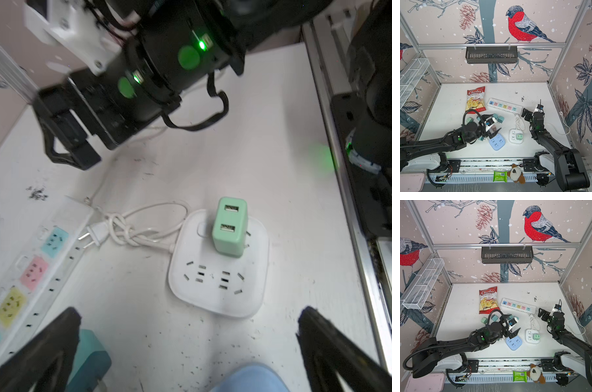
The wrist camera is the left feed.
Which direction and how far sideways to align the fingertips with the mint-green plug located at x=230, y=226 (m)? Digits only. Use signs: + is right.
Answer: 0.040
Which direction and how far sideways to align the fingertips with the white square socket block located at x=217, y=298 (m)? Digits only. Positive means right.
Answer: 0.030
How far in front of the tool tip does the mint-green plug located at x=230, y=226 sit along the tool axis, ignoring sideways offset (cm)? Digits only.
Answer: 9.8
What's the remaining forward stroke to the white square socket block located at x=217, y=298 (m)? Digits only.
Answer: 0.083
